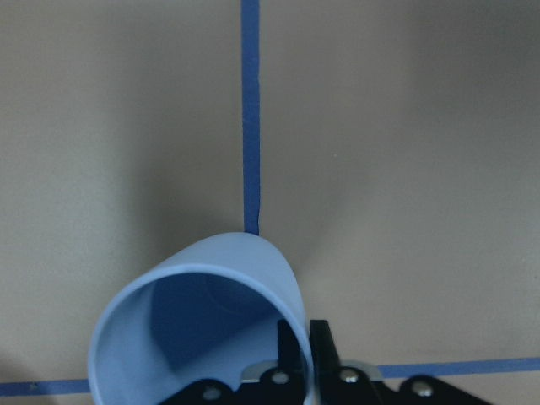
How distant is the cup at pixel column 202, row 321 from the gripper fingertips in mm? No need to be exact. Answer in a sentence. From the end effector fingertips to the cup at pixel column 202, row 321 it is 76 millimetres.
